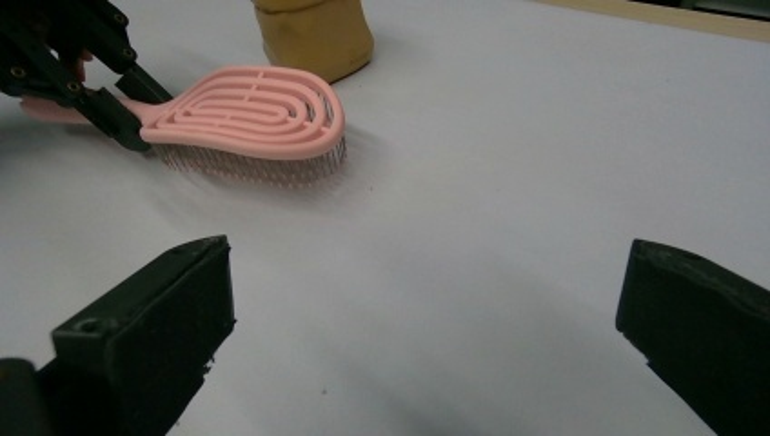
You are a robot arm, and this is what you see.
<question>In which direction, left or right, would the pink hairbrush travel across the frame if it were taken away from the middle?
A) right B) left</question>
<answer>B</answer>
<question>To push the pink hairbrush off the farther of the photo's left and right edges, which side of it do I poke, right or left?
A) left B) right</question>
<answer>A</answer>
